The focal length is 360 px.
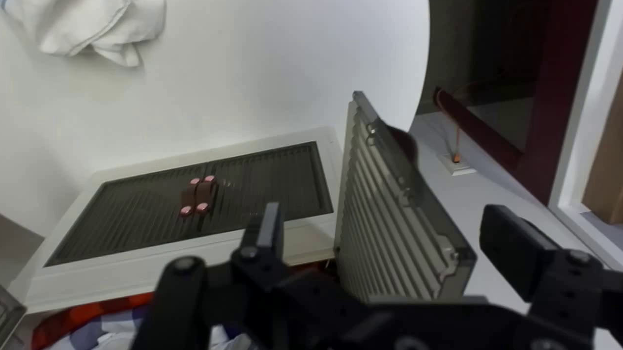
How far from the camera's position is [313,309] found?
85mm

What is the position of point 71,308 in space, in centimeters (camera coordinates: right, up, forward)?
(-31.1, -17.4, 47.0)

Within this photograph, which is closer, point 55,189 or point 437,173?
point 55,189

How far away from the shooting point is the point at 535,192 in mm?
1003

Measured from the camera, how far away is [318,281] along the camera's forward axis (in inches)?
3.72

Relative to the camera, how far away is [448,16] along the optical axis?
1493 mm

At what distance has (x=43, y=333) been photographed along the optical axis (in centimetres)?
47.1

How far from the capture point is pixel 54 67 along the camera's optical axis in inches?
24.35

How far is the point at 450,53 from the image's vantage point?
5.156ft

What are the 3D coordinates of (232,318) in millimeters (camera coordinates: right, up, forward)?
(-25, -45, 113)

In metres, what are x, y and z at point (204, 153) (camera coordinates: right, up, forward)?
(-0.208, 0.041, 0.701)

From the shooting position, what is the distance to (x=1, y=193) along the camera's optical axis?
29.01 inches

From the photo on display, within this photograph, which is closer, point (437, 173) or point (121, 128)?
point (121, 128)

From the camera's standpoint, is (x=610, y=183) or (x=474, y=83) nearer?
(x=610, y=183)

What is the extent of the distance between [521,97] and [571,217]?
718 millimetres

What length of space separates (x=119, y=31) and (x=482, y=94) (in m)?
1.477

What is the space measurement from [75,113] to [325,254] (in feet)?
1.821

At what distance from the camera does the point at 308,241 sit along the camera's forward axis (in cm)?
43.0

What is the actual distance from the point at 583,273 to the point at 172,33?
2.108 ft

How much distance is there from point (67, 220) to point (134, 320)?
0.226 meters

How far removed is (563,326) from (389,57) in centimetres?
62.7

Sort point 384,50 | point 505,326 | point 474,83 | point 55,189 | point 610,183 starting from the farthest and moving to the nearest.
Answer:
point 474,83
point 610,183
point 55,189
point 384,50
point 505,326

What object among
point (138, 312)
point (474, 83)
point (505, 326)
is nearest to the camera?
point (505, 326)
